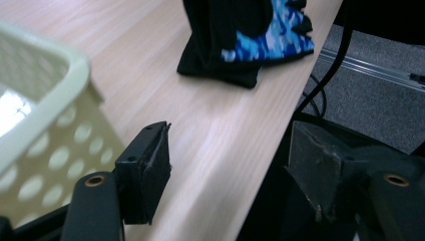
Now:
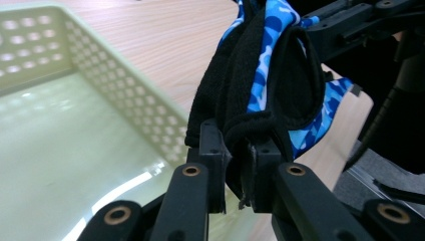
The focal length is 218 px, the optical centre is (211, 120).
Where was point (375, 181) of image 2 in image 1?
[412, 75]
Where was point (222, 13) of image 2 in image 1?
out of view
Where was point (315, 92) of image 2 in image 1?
moved
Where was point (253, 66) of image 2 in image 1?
moved
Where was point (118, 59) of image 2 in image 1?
out of view
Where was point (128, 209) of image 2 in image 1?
on the gripper
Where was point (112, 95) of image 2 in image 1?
out of view
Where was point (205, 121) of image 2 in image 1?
moved
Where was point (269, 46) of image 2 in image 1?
out of view
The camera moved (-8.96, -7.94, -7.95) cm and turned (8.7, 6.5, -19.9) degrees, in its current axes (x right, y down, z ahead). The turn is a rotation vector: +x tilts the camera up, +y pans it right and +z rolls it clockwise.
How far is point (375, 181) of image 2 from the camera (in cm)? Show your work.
In image 1: (412, 75)
Lens distortion: small
With the camera's turn undone = (412, 75) rotated by (-8.7, -6.5, 19.9) degrees = (369, 171)
Shift in y = 171 - 181 = -10 px
Pixels from centre = 171 - 120 = 51 px
Depth = (focal length * move down - pixels from centre * move ahead) / shift = (218 * (-7.94) - 51 * (-7.95)) / (-10) = (-1730.92 - (-405.45)) / (-10) = -1325.47 / (-10) = 132.5 cm
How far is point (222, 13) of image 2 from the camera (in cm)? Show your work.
In image 1: out of view, so can't triangulate
Depth ~ 55.6 cm
